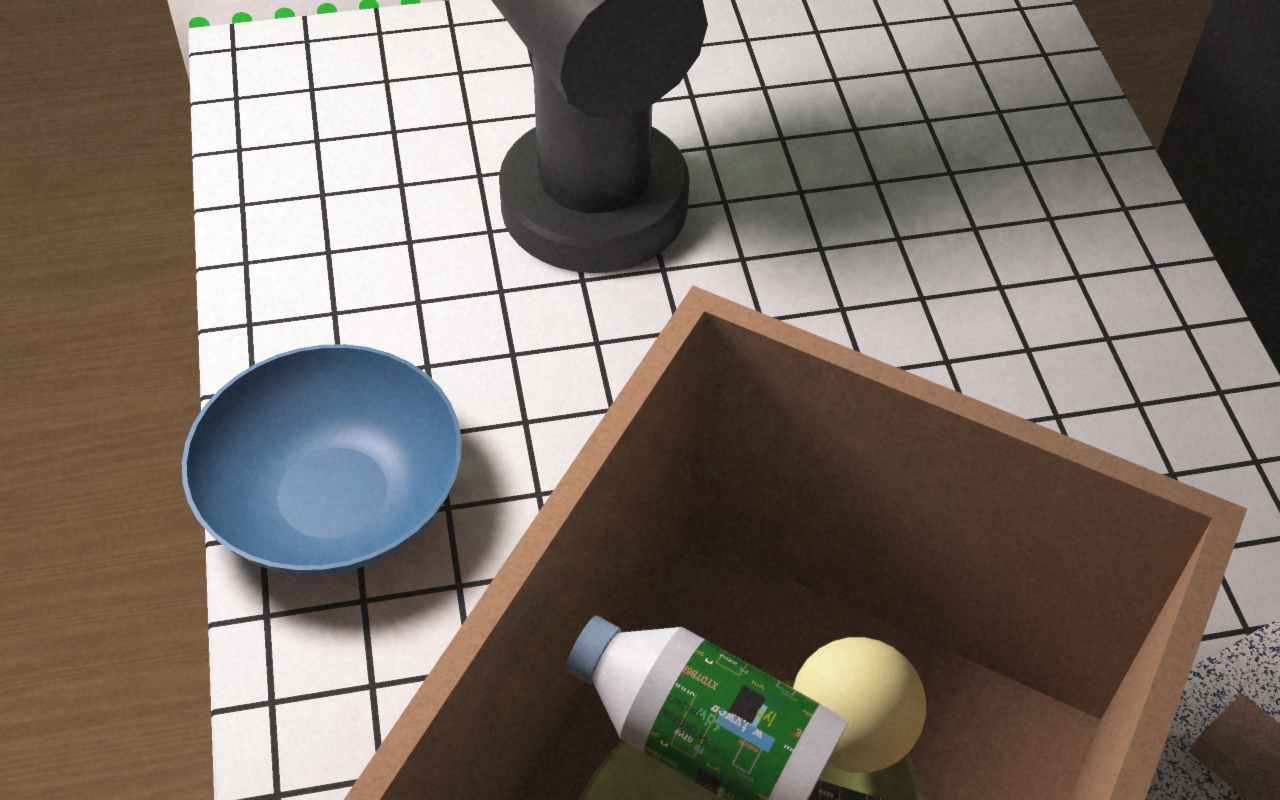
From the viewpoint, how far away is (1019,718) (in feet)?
3.081

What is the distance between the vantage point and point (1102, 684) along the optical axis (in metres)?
0.913

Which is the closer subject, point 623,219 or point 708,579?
point 708,579

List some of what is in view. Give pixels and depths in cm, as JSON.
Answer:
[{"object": "ball", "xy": [866, 700], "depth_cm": 76.5}]

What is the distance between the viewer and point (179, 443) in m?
2.103

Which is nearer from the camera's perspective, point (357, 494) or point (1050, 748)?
point (1050, 748)

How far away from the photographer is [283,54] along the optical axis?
129.1 centimetres

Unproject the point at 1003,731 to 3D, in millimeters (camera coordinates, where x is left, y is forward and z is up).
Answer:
(-213, 934, -194)

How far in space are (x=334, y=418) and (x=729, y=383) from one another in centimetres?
31.1

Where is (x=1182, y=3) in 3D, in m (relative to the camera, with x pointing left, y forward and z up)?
(-0.916, 2.692, 0.669)

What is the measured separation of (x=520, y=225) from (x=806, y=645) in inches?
14.79

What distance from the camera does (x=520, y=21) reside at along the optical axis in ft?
3.354

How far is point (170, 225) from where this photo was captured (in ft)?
7.680

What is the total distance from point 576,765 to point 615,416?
0.235 metres

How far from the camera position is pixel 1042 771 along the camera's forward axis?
91.9 centimetres

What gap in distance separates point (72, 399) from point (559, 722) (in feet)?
4.741

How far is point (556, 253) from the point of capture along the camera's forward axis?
1.139m

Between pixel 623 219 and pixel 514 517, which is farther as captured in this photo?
pixel 623 219
